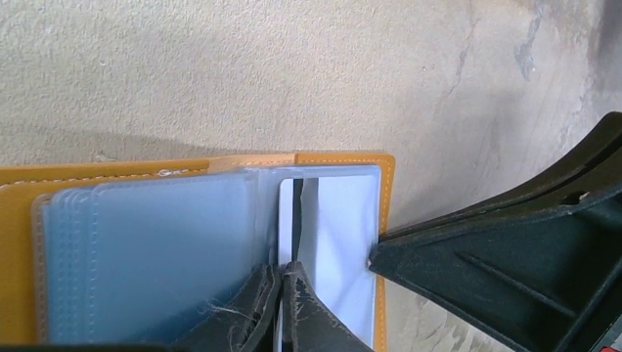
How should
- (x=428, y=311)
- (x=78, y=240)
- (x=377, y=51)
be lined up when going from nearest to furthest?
(x=78, y=240), (x=377, y=51), (x=428, y=311)

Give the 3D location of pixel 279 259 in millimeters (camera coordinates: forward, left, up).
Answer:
(148, 11, -30)

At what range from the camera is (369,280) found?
19.0 cm

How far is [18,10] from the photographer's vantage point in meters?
0.094

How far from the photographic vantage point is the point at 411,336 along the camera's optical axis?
23.3cm

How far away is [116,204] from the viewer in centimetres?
11.0

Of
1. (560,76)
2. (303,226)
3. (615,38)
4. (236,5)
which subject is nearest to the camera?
(236,5)

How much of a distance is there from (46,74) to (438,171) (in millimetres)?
185

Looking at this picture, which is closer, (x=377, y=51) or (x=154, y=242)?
(x=154, y=242)

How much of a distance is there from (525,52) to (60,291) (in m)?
0.292

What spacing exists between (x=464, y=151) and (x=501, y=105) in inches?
1.98

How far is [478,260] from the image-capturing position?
0.167 m

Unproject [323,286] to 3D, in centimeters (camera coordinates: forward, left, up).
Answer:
(16.7, -0.5, -4.5)

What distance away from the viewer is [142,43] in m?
0.114

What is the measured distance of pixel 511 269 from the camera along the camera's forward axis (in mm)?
165

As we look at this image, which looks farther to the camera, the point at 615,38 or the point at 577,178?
the point at 615,38

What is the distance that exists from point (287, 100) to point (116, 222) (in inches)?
2.79

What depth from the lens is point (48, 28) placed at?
0.099m

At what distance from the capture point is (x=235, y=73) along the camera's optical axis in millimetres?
135

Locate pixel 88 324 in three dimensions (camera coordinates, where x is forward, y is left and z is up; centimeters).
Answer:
(10.6, 5.8, -3.9)

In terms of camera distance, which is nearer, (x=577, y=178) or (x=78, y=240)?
(x=78, y=240)

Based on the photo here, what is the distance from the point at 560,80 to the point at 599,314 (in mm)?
240

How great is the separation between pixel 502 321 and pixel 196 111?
0.143m
